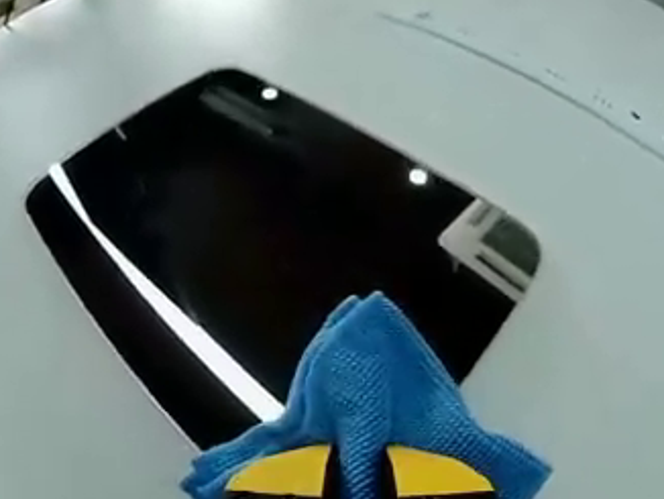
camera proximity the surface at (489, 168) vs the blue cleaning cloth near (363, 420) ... The blue cleaning cloth near (363, 420)
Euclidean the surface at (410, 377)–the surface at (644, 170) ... 24 cm
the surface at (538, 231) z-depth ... 20 cm
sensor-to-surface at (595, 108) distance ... 27 cm
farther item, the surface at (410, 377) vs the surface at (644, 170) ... The surface at (644, 170)
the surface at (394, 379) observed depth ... 12 cm
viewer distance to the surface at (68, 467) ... 13 cm
